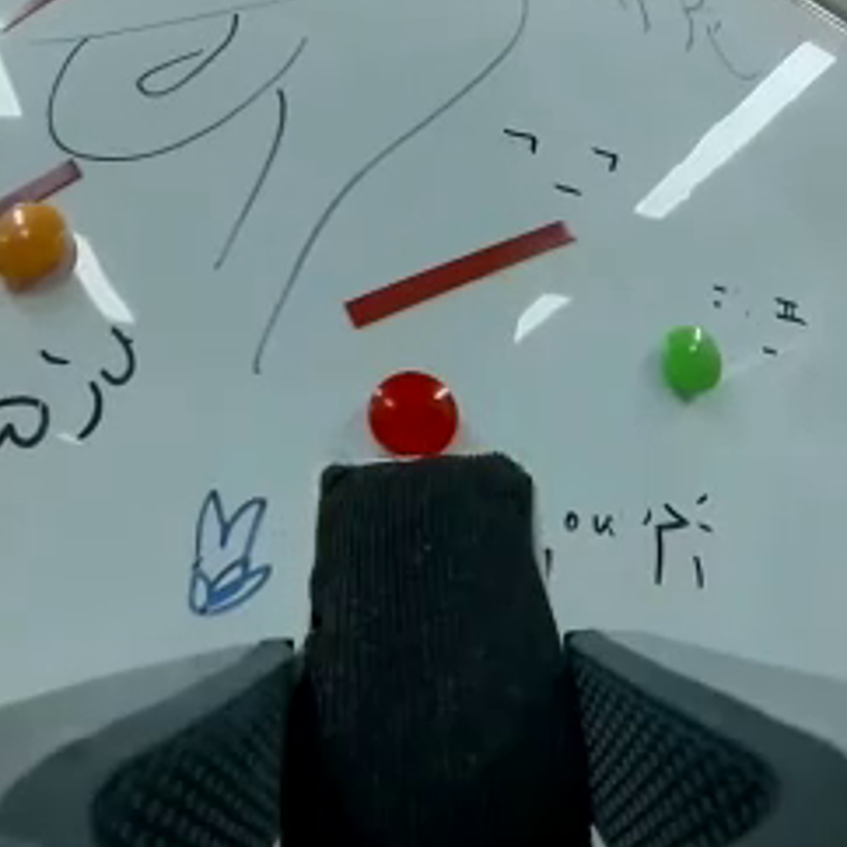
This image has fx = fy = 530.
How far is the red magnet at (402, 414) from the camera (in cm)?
17.7
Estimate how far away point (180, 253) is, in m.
0.174
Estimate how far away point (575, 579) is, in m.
0.175
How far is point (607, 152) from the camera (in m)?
0.242
